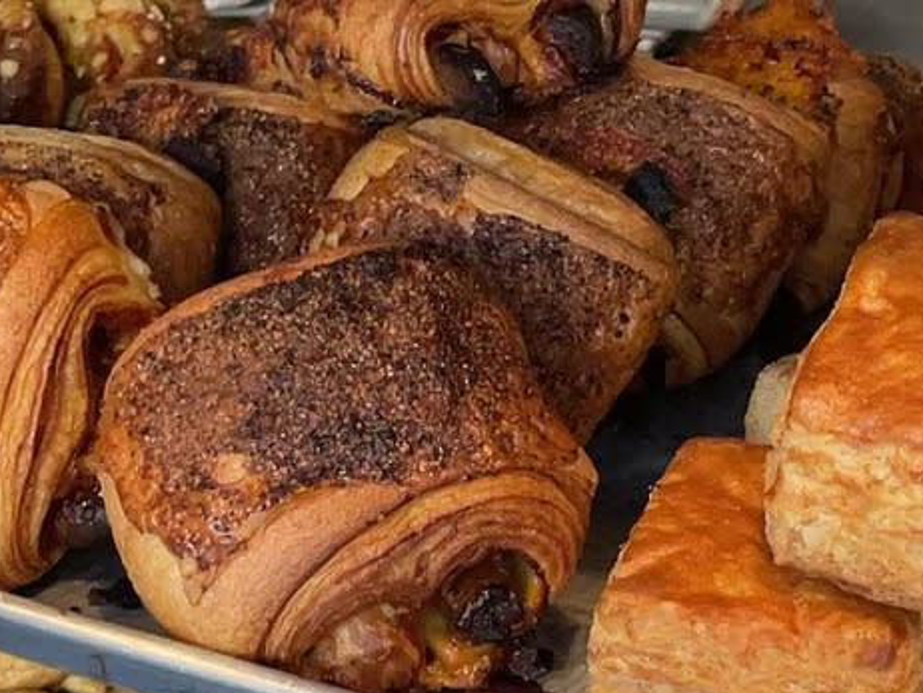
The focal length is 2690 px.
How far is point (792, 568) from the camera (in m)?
0.526
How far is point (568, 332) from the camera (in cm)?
61.8
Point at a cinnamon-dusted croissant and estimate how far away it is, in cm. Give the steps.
Pixel: (342, 472)
Endpoints: (106, 400), (582, 544)
Apparent span = √((582 − 106)² + (544 − 400)²) = 497 px
Actual span ≈ 10.3 cm
Distance from the camera = focal length × actual span / apparent span = 2690 × 10.3 / 497 = 55.7 cm
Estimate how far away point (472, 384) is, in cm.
56.3
